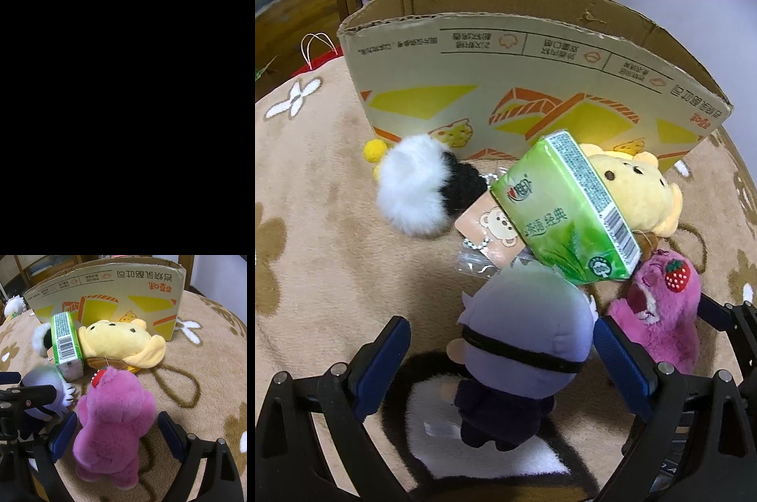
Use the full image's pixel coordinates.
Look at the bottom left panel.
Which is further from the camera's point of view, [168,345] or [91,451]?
[168,345]

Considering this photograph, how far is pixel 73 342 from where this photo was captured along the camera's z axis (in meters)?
0.105

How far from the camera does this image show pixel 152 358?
12.1 cm

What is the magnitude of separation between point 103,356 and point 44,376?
0.069 metres

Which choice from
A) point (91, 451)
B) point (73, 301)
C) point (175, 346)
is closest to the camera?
point (91, 451)

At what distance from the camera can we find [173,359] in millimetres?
144

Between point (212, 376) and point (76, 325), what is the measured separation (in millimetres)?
221

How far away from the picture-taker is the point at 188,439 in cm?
6.6

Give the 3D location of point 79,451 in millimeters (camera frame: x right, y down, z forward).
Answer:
(-33, 55, 71)

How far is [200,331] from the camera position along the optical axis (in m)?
0.165

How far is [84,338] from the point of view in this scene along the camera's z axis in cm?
12.4

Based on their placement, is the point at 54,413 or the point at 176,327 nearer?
the point at 54,413

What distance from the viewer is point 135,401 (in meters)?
0.086

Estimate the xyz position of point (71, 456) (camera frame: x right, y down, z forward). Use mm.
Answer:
(-57, 88, 100)

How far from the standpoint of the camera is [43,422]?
0.371 feet

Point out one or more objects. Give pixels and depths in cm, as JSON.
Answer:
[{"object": "pale lilac doll", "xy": [41, 378], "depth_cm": 10.5}, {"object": "tan flowered blanket", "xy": [213, 372], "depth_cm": 12.9}, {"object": "cardboard box", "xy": [110, 293], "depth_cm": 11.0}, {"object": "yellow plush", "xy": [122, 342], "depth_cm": 11.5}, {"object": "green tissue pack", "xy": [67, 346], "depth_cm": 10.2}, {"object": "purple plush bear", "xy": [114, 422], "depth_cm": 8.1}]

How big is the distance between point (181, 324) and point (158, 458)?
208 millimetres

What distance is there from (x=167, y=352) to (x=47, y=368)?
0.509 ft
